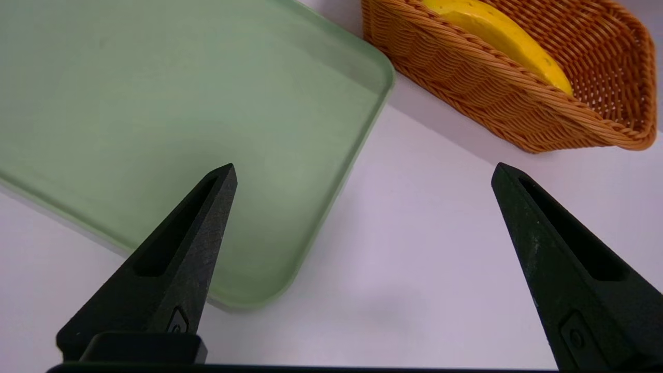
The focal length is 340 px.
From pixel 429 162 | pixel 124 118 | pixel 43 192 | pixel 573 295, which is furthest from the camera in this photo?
pixel 429 162

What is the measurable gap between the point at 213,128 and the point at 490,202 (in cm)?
25.0

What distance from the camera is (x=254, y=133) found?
268 mm

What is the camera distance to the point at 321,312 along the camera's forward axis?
0.230 meters

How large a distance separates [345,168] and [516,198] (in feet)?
0.600

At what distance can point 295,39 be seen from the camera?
0.318 meters

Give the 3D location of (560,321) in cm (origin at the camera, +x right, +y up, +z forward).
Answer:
(5.4, -3.2, 8.0)

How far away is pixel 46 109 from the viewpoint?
0.758 feet

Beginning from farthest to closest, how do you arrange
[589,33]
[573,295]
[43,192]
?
[589,33]
[43,192]
[573,295]

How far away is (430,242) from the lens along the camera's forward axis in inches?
10.82

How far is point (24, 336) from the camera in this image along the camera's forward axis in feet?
0.597

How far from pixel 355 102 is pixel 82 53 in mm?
220

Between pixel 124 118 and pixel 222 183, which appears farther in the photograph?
pixel 124 118

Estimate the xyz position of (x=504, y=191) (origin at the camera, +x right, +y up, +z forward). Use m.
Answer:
(0.057, -0.001, 0.112)

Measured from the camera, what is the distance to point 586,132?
10.58 inches

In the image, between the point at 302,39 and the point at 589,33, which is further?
the point at 589,33

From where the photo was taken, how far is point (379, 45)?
0.325 metres

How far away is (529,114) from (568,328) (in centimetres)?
26.7

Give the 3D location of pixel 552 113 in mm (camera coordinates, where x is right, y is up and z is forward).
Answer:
(177, 62, 271)

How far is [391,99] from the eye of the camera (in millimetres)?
326

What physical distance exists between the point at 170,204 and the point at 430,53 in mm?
244

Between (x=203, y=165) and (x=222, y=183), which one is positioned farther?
(x=203, y=165)

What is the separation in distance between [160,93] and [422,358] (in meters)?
0.277
